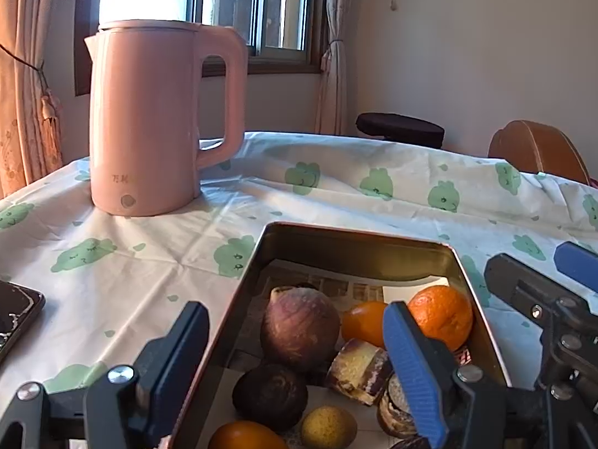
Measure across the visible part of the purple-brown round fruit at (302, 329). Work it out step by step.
Real size ≈ 4.1 cm
Endpoints: (263, 320), (337, 338)
Size in pixels = √((337 - 263)² + (338 - 320)²) = 76 px
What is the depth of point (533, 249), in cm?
34.2
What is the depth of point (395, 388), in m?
0.147
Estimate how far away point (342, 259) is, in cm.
26.9
